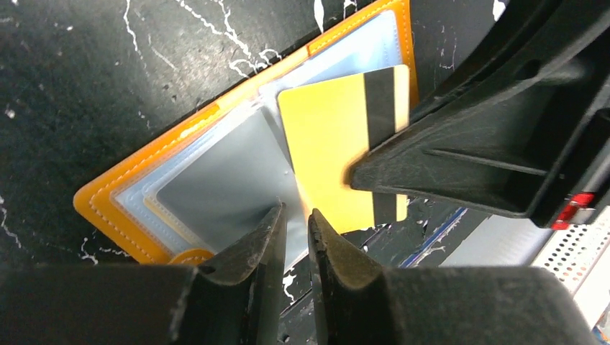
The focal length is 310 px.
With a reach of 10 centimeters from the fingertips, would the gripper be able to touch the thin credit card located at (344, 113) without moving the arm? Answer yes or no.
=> Yes
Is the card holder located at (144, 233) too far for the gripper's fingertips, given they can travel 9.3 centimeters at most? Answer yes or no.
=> No
